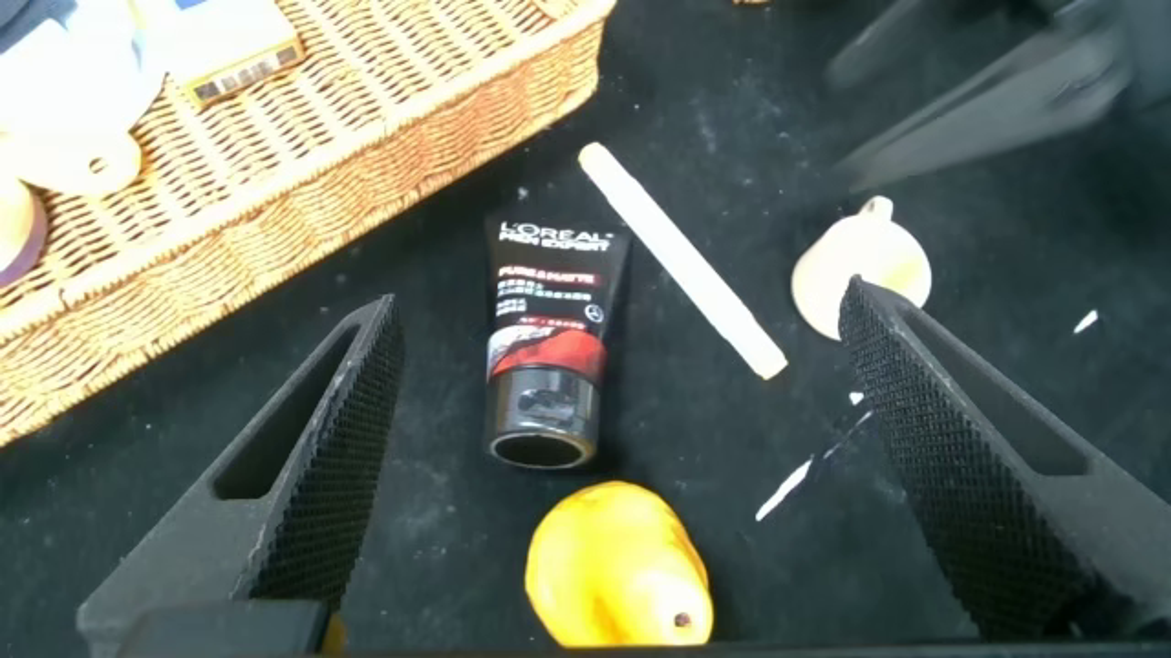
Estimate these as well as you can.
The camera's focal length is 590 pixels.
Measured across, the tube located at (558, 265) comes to two inches.
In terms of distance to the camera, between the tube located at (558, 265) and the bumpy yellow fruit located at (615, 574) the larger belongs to the tube.
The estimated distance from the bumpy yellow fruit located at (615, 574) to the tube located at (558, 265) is six inches.
